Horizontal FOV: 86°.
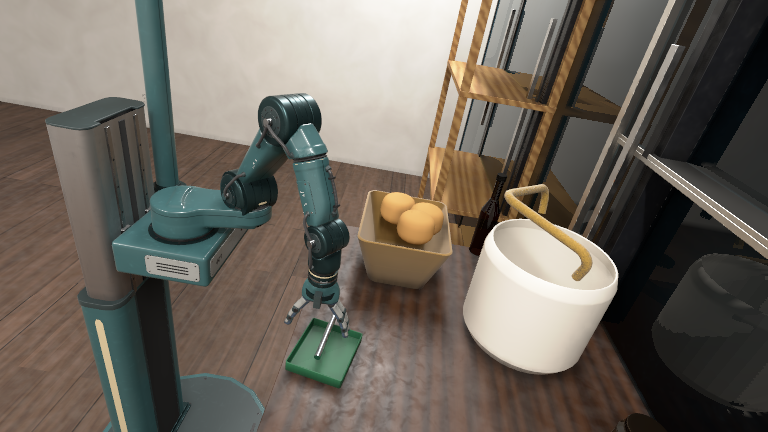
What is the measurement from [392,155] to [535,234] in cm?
292.7

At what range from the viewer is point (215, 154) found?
150.81 inches

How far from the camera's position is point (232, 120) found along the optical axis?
4019 millimetres

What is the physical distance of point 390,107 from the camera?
3842mm

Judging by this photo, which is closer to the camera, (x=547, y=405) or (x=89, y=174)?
(x=89, y=174)

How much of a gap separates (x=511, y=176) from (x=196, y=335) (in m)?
1.705

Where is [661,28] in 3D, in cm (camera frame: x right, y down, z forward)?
(72.7, -49.1, 108.5)

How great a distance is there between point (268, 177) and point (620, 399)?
3.373ft

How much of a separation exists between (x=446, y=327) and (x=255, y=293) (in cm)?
146.2

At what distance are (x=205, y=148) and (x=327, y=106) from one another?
122.0cm

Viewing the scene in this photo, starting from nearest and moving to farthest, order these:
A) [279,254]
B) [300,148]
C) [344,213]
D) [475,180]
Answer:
[300,148]
[475,180]
[279,254]
[344,213]

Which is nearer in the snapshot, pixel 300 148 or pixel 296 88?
pixel 300 148

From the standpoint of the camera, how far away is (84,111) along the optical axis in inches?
31.76

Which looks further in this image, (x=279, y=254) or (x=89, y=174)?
(x=279, y=254)

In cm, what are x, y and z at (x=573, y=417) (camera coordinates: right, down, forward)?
(45.1, 47.9, 98.5)

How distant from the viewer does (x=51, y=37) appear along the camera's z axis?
12.369ft

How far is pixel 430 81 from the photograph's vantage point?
145.81 inches

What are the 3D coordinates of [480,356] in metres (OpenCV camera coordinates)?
(0.258, 0.375, 1.106)

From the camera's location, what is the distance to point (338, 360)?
1015mm

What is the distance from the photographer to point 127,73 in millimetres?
3876

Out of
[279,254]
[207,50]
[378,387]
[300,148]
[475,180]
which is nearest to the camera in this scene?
[300,148]

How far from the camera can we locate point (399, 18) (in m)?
3.478

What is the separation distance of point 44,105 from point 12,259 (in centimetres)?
262.9
